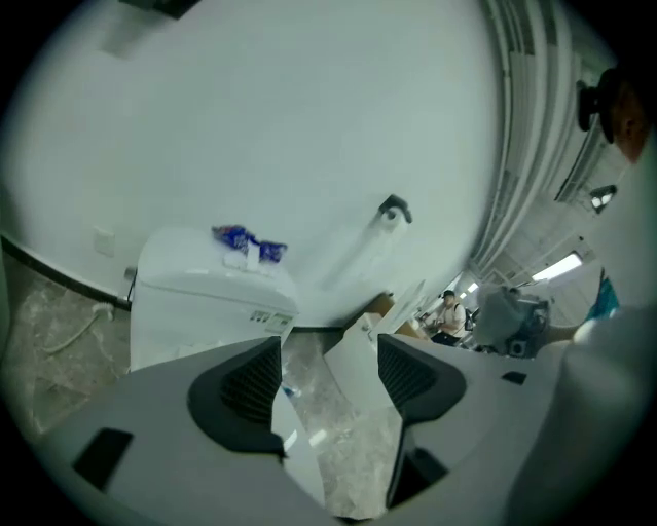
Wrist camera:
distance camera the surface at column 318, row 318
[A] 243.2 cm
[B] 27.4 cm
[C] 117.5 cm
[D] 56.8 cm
C

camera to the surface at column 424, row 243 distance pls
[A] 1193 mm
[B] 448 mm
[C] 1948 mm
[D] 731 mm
A

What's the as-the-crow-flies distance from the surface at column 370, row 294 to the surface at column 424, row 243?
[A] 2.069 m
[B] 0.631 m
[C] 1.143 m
B

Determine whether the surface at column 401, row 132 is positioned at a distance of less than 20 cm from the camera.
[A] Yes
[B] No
B

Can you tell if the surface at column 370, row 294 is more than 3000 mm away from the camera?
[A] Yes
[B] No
B

